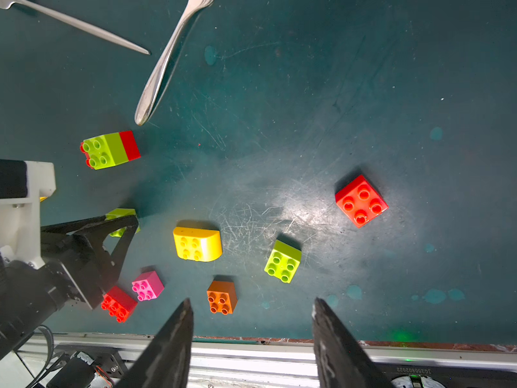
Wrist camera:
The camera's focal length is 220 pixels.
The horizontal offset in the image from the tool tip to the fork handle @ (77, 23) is 19 cm left.
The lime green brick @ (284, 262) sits 15 cm from the gripper's fingertips.
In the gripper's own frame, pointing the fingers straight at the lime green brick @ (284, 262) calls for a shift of 4 cm right and 8 cm down.
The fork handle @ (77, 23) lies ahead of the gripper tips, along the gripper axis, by 22 cm.
